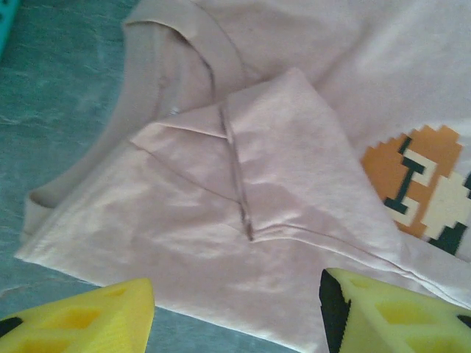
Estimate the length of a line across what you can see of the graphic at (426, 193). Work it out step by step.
Actual size ≈ 10.6 cm
Edges: (404, 135), (450, 253)
Apparent size = sqrt((450 - 404)^2 + (253 - 135)^2) = 127 px
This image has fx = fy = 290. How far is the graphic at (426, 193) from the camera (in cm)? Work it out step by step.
Distance from the camera = focal length * actual size / apparent size = 290 * 10.6 / 127 = 24.2 cm
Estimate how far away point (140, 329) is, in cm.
7.9
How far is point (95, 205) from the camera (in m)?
0.202
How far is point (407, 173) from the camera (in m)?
0.226
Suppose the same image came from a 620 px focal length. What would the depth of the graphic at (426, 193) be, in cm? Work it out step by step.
Distance from the camera = focal length * actual size / apparent size = 620 * 10.6 / 127 = 51.7 cm
